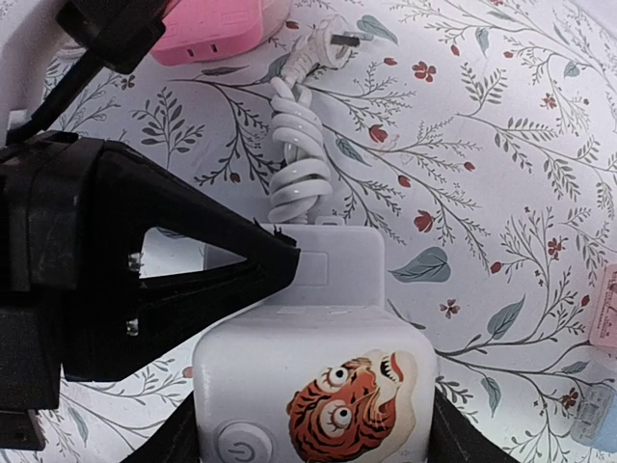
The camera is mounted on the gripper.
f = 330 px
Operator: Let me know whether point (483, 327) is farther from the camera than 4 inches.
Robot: yes
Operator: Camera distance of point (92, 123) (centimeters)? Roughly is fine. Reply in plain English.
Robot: The range from the camera to point (92, 123) is 18 centimeters.
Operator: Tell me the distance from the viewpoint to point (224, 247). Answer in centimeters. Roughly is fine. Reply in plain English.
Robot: Point (224, 247) lies at roughly 10 centimeters from the camera.
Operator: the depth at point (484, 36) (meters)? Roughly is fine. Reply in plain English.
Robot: The depth of point (484, 36) is 0.20 meters.
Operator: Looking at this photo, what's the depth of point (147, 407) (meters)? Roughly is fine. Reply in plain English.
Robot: Point (147, 407) has a depth from the camera of 0.15 meters.
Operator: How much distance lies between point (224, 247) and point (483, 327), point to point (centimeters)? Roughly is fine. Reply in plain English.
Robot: Going straight from point (224, 247) to point (483, 327) covers 15 centimeters.
